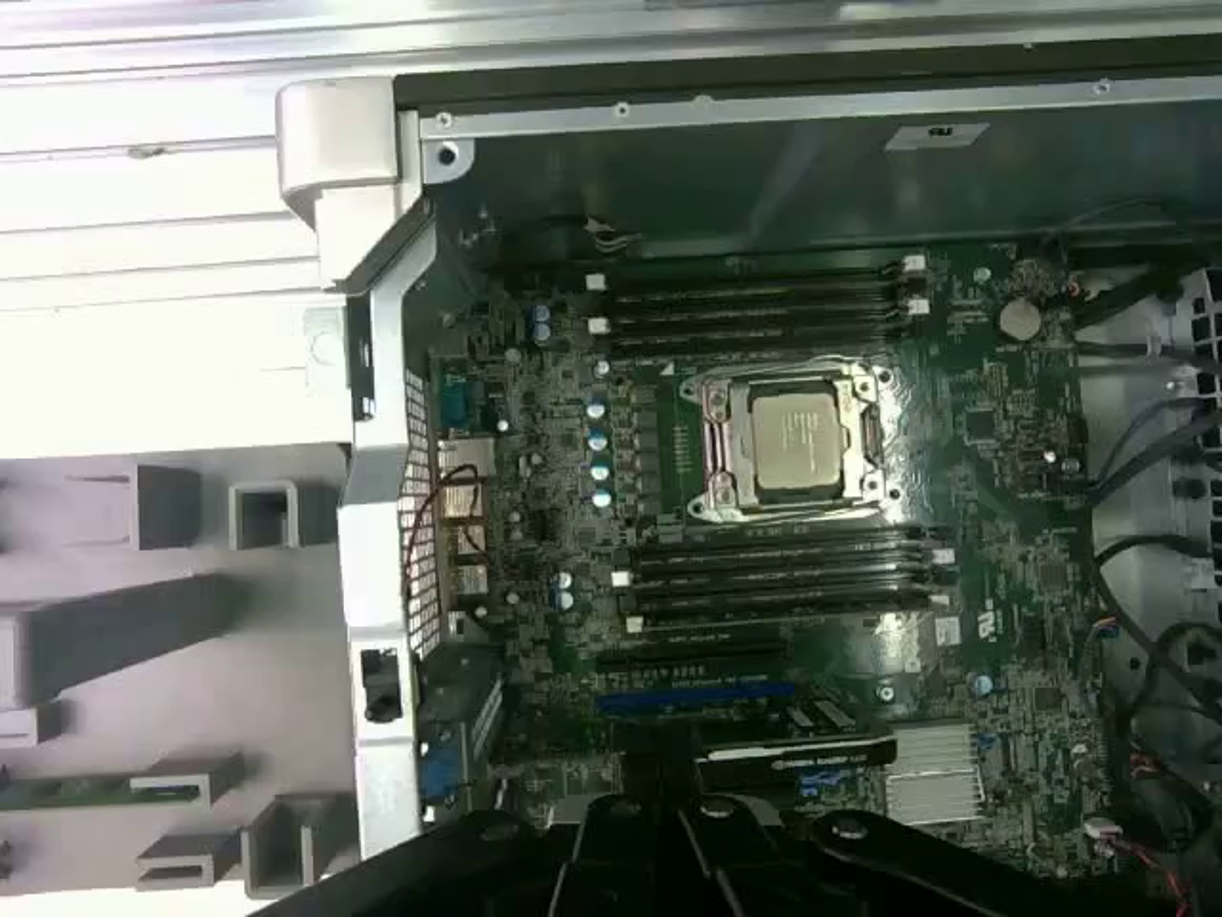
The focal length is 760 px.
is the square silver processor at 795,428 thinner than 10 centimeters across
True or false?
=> true
